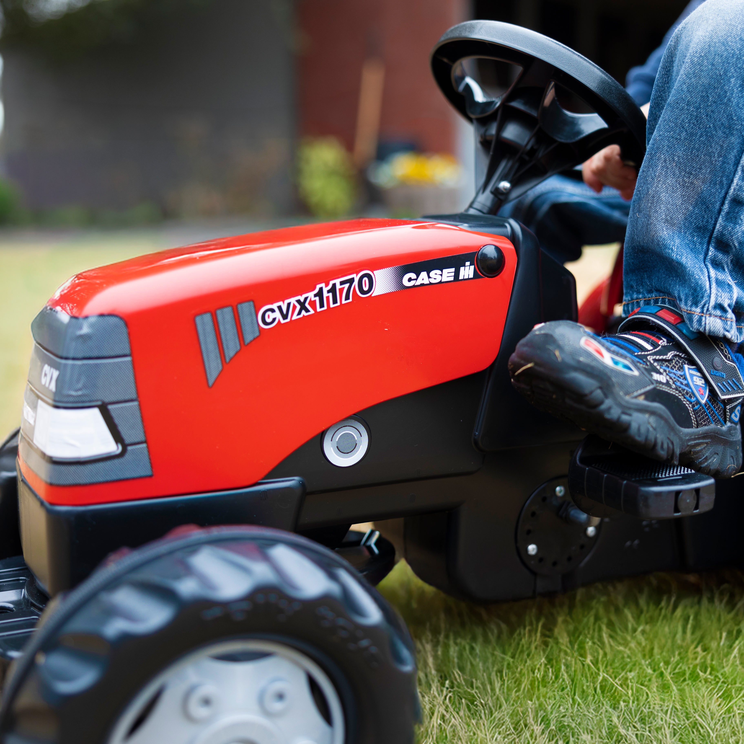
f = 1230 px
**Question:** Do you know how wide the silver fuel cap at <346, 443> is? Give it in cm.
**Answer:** Approximately 3.8 cm.

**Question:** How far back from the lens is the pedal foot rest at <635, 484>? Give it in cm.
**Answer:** Approximately 90.9 cm.

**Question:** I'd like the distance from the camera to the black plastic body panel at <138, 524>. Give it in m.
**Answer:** Approximately 0.853 m.

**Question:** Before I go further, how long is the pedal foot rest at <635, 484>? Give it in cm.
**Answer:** Approximately 11.2 cm.

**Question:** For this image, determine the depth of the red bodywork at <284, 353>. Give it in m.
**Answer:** Approximately 0.888 m.

